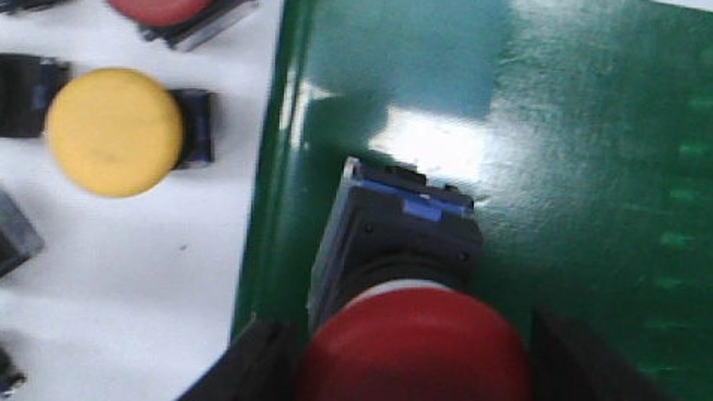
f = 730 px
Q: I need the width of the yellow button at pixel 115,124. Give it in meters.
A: Side to side, the width of the yellow button at pixel 115,124 is about 0.037 meters.
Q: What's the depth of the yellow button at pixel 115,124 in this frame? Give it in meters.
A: The yellow button at pixel 115,124 is at a depth of 0.217 meters.
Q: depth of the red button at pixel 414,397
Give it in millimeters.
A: The camera is separated from the red button at pixel 414,397 by 113 millimeters.
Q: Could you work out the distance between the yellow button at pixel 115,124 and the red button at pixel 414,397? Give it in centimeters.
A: Taking depth into account, the yellow button at pixel 115,124 and the red button at pixel 414,397 are 14.5 centimeters apart.
